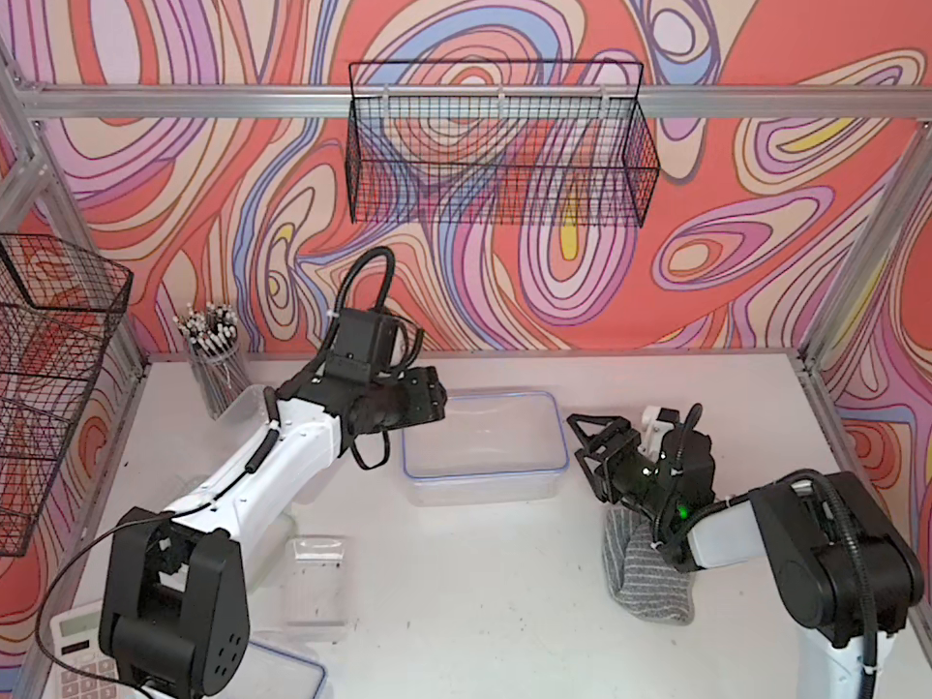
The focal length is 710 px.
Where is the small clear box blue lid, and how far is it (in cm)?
(313, 597), 94.9 cm
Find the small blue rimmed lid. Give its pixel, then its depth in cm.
(276, 686), 87.2 cm
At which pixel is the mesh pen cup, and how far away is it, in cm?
(210, 331), 100.7 cm
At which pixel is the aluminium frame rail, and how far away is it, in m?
(36, 102), 0.893 m
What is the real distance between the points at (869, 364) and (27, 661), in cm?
129.5
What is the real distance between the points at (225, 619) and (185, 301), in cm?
79.8
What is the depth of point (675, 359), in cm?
124.6
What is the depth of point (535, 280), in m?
1.162
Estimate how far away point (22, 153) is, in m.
0.938
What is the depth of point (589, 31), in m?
0.879
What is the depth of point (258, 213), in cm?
106.1
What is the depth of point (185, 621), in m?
0.499
